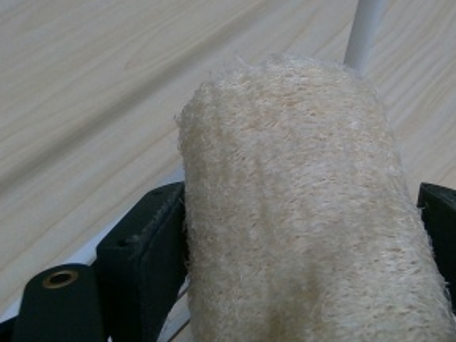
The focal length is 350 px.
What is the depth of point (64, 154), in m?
0.159
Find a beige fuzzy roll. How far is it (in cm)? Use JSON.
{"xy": [317, 298], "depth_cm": 5.2}
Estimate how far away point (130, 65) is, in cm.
18.7
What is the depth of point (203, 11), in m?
0.210
